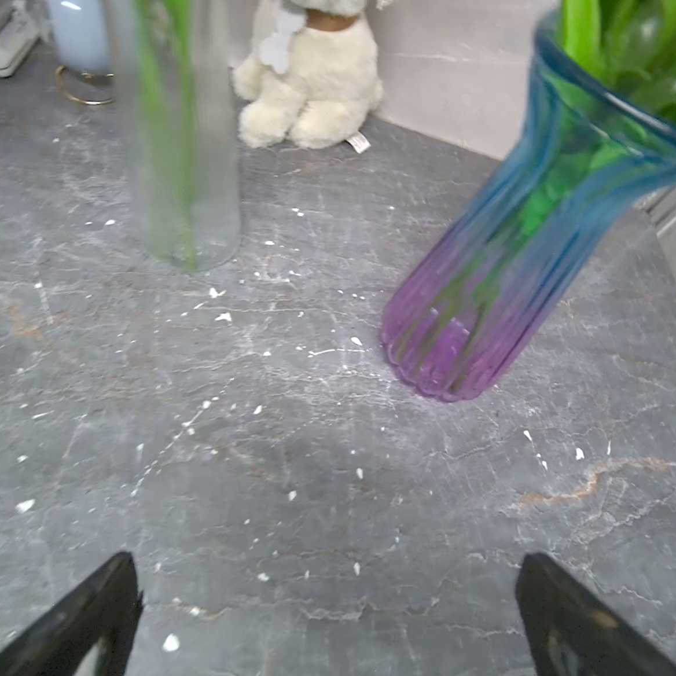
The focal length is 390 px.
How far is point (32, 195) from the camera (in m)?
0.334
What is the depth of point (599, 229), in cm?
18.4
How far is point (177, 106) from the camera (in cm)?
23.5
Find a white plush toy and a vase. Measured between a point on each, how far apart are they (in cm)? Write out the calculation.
White plush toy: pixel (308, 80), depth: about 38.5 cm
Vase: pixel (594, 153), depth: about 15.8 cm
Offset across the image: about 21.8 cm
Depth offset = 38.5 - 15.8 = 22.7 cm
Total distance = sqrt(offset across the image^2 + depth offset^2) = sqrt(21.8^2 + 22.7^2) = 31.5 cm
